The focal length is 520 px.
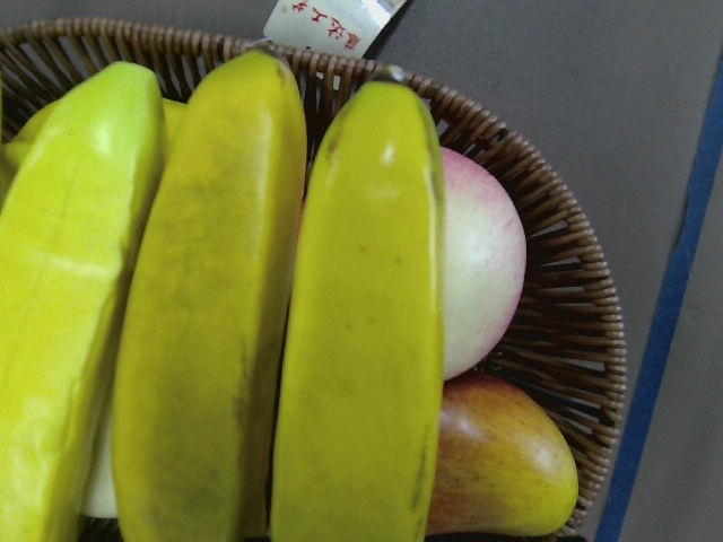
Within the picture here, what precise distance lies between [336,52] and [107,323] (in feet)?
0.481

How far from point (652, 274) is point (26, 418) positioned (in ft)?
0.756

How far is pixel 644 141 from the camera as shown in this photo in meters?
0.221

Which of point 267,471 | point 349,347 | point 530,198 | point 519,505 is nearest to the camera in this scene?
point 349,347

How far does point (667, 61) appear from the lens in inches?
8.60

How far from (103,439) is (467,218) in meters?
0.118

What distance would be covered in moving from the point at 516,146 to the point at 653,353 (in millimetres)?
117

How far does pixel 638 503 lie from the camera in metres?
0.231

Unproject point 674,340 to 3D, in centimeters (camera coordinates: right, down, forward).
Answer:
(13.5, 3.1, 22.5)

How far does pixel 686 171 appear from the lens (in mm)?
221

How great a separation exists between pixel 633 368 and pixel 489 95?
0.440ft

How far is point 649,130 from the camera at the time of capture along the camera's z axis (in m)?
0.221

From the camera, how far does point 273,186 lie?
13.5 centimetres

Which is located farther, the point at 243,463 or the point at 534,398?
the point at 534,398

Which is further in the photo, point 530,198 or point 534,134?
point 534,134

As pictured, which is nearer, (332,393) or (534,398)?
(332,393)

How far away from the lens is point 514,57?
0.223m

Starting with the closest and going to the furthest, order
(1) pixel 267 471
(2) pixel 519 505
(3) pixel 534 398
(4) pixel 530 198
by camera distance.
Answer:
(1) pixel 267 471
(2) pixel 519 505
(4) pixel 530 198
(3) pixel 534 398

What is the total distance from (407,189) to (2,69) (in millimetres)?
183

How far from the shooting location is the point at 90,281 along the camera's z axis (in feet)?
0.421

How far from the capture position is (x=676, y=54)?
0.218 m

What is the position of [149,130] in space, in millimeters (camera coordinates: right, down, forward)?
(-57, -37, 139)

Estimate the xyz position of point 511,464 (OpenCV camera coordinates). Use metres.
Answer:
(0.048, 0.063, 0.168)
